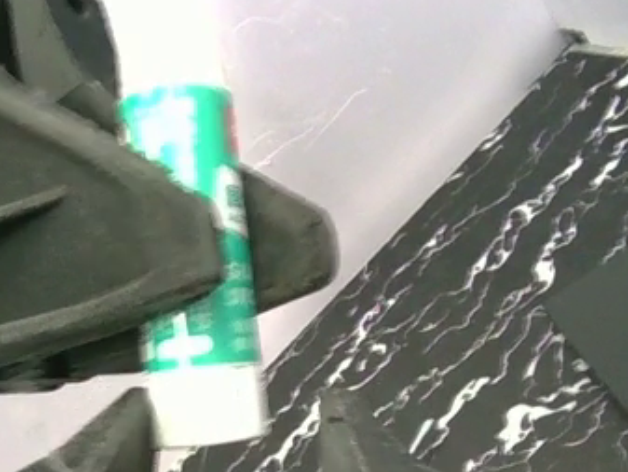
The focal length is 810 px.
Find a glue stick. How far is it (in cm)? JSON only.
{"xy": [202, 340], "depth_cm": 13.0}
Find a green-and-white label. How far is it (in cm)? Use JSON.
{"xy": [174, 116], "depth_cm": 13.3}
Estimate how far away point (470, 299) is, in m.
0.672
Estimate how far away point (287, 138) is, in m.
0.753
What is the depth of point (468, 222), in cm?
73.2
